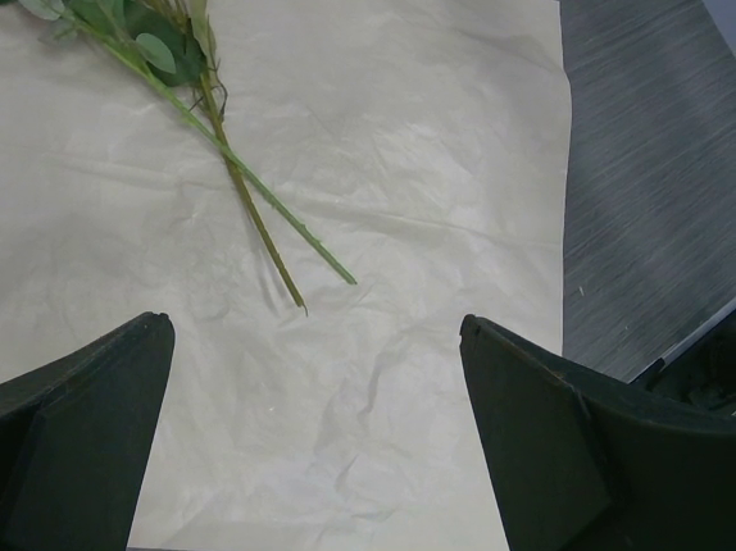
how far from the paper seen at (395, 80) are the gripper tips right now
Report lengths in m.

0.356

